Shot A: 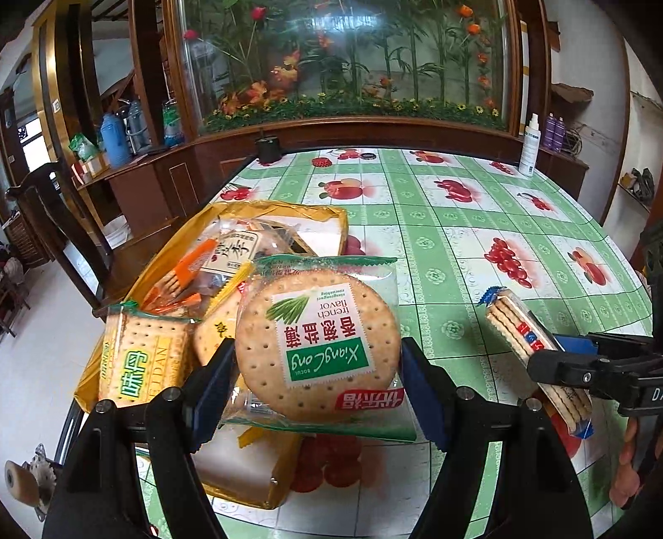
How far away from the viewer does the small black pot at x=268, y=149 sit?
0.55 m
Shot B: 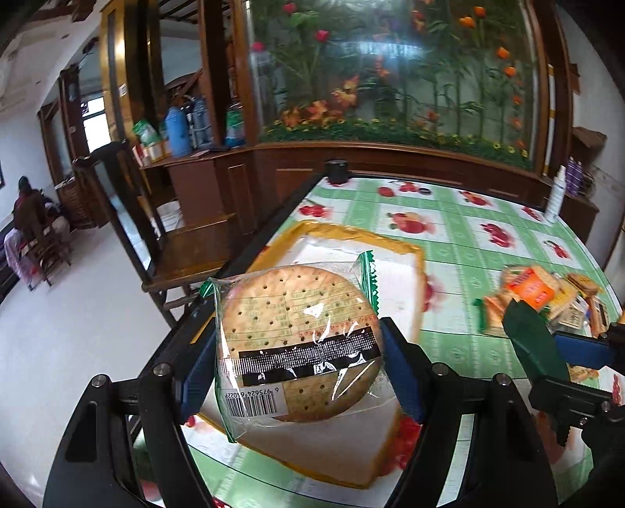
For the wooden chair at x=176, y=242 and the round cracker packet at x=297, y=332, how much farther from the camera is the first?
0.89 m
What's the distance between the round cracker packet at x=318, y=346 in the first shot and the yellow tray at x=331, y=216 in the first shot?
0.21 m
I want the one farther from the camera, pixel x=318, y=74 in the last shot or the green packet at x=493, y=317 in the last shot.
pixel x=318, y=74 in the last shot
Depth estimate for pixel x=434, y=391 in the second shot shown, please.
0.06 m
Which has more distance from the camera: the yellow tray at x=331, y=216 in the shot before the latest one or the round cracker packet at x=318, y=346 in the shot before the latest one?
the yellow tray
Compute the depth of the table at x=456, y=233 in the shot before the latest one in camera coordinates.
0.31 m
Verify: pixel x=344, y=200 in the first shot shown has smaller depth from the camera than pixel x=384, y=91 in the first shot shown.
yes
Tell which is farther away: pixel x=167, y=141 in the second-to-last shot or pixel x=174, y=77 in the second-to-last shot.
pixel x=167, y=141 in the second-to-last shot
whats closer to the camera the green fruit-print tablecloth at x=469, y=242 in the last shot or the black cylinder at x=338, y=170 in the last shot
the green fruit-print tablecloth
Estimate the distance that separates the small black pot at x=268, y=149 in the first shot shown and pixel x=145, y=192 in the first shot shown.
1.09 m
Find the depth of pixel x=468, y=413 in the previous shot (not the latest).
0.06 m
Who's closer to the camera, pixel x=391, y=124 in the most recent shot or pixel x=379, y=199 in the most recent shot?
pixel x=379, y=199 in the most recent shot
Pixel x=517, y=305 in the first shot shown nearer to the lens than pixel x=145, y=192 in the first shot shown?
yes
